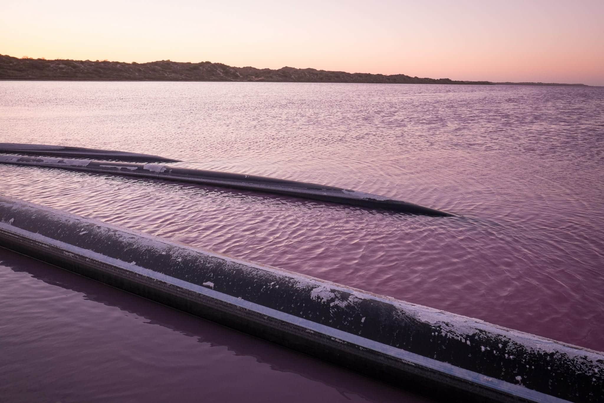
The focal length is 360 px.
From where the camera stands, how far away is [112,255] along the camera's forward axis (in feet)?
15.8

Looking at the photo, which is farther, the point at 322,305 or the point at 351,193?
the point at 351,193

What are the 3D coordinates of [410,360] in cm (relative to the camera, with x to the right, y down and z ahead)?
(92, 136, 310)

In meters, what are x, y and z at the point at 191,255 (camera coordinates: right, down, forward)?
(-1.34, 0.66, 4.43)

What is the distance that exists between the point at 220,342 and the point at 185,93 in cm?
6207

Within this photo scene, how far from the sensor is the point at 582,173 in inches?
479

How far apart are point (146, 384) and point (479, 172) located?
11856 mm

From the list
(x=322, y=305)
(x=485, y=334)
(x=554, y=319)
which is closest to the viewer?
(x=485, y=334)

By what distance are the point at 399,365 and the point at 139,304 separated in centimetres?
322

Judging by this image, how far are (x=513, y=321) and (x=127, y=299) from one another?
15.7 ft

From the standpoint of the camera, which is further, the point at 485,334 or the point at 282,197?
the point at 282,197

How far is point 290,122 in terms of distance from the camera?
2609cm

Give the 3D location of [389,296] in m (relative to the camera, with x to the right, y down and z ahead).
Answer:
(1.15, 1.25, 4.79)

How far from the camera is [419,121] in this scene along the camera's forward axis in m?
26.9

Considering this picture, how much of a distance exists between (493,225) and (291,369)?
18.8 feet

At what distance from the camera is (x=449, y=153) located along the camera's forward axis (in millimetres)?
15531

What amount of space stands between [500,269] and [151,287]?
5065 mm

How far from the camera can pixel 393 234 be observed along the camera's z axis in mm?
7016

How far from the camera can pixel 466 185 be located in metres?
10.7

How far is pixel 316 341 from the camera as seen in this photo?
3.51 meters

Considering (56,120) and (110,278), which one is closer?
(110,278)

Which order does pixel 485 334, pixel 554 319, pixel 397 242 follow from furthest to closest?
pixel 397 242 → pixel 554 319 → pixel 485 334

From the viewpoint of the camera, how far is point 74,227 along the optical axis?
5320 millimetres
